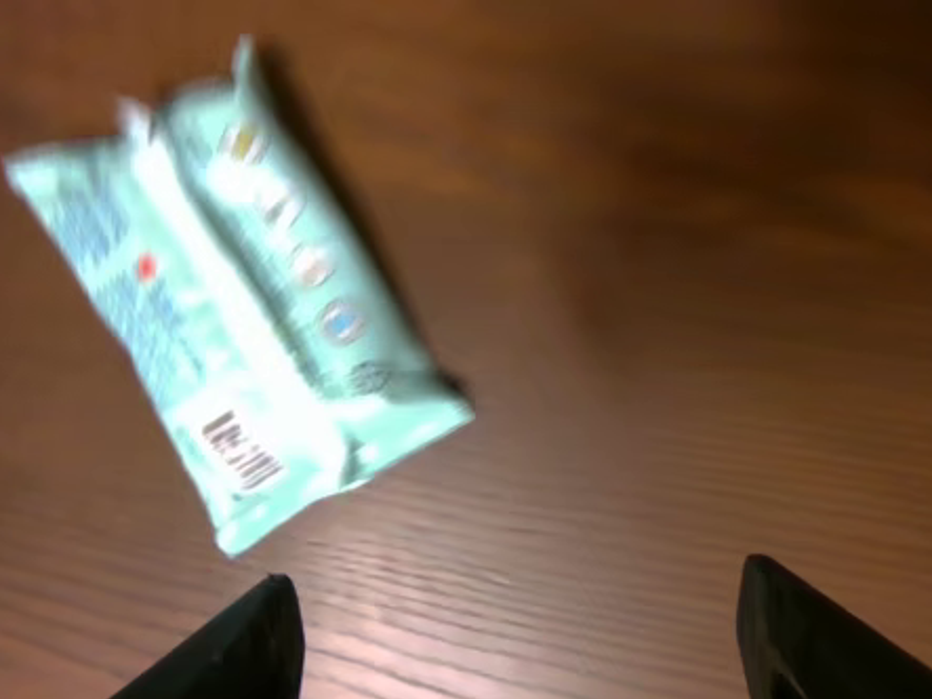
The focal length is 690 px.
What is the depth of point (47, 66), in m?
0.220
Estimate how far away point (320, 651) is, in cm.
22.2
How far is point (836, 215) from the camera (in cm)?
20.0
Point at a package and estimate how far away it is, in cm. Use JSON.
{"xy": [295, 409], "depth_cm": 19.3}
